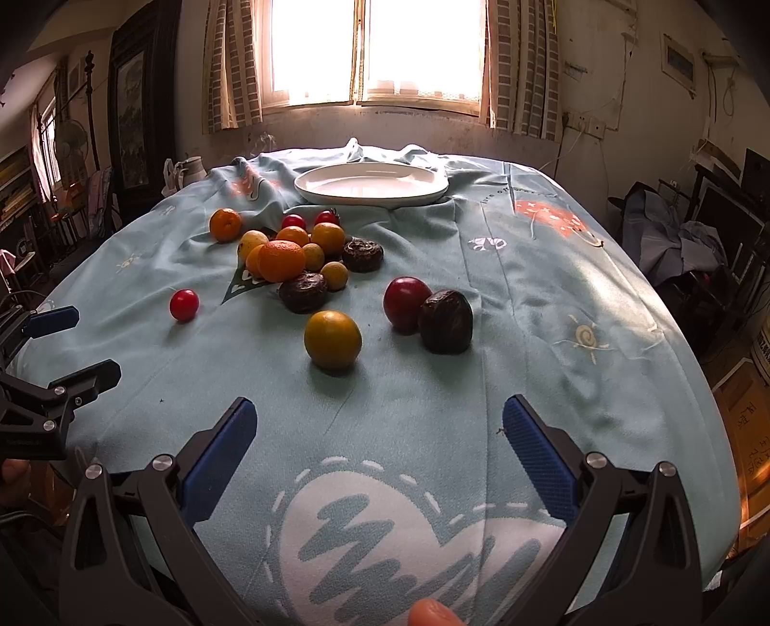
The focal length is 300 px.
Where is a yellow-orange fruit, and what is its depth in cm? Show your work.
Position in the image: (332, 339)
Edge pixels: (333, 310), (333, 371)
Size in the image = 371 - 310 = 61 px
True size ≈ 4.0 cm
Depth = focal length * true size / size in the image = 300 * 4.0 / 61 = 19.7 cm
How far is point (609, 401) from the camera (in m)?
0.162
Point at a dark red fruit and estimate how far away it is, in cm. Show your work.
Position in the image: (407, 303)
Edge pixels: (393, 328), (414, 277)
Size in the image = sqrt((414 - 393)^2 + (328 - 277)^2) = 55 px
True size ≈ 4.2 cm
Depth = focal length * true size / size in the image = 300 * 4.2 / 55 = 22.9 cm
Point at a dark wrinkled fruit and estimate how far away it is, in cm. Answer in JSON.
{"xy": [446, 321], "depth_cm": 19.8}
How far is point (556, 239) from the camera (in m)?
0.353
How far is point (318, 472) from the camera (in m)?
0.132
